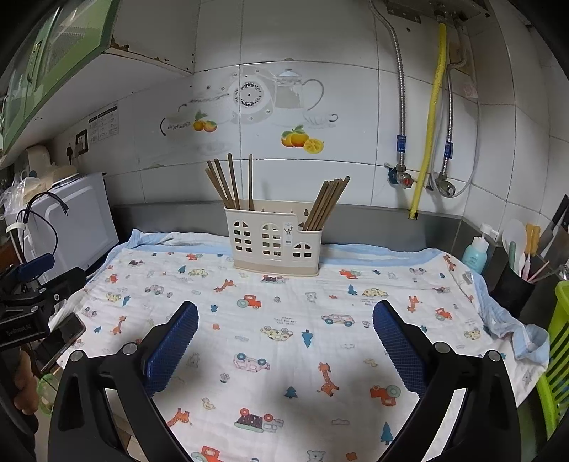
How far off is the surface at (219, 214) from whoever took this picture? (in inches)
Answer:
21.8 in.
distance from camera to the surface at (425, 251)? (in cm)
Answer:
51.4 cm.
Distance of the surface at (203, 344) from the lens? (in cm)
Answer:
30.3 cm.
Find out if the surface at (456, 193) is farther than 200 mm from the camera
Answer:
Yes.
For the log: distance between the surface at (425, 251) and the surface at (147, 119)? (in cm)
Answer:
86.4 cm.
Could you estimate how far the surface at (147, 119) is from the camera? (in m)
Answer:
0.457 m.
